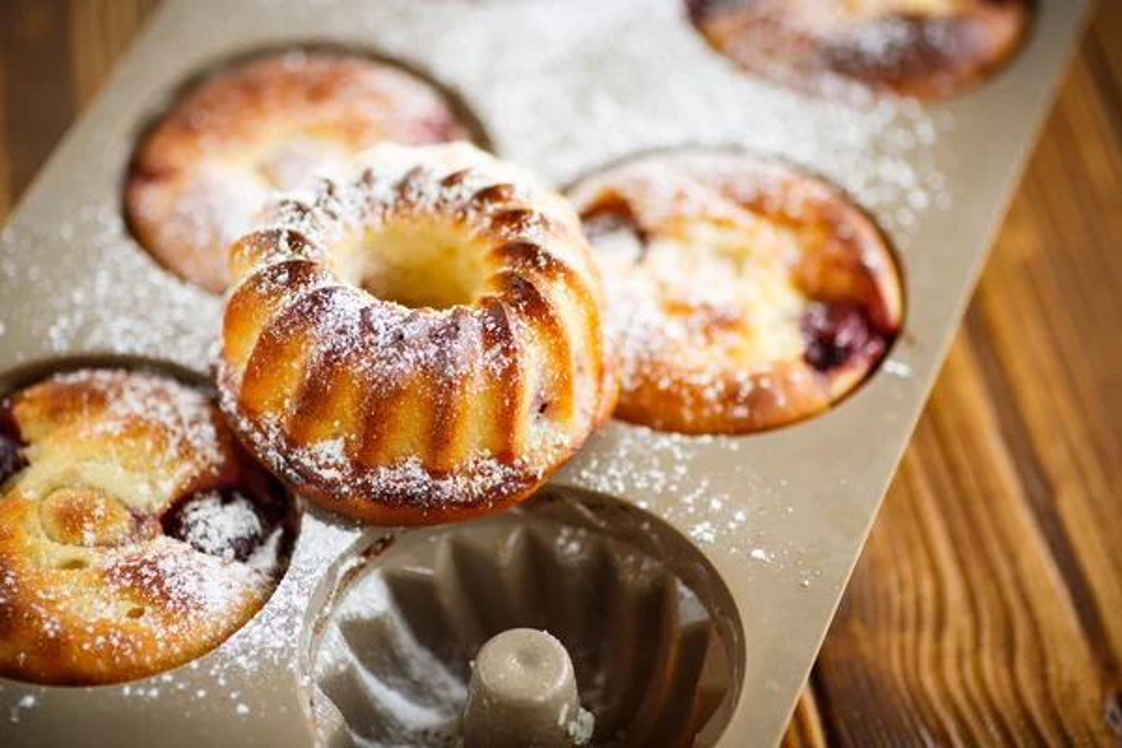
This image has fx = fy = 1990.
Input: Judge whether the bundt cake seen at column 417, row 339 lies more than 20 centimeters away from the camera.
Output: yes
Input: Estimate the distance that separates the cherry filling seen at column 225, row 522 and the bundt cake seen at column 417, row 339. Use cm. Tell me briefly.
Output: Just about 6.1 centimeters.
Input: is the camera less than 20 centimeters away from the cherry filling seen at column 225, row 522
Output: no
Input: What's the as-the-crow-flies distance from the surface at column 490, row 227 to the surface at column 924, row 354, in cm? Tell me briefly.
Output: Roughly 11.5 centimeters in a straight line.
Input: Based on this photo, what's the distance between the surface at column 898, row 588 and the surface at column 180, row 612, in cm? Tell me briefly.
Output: About 17.1 centimeters apart.
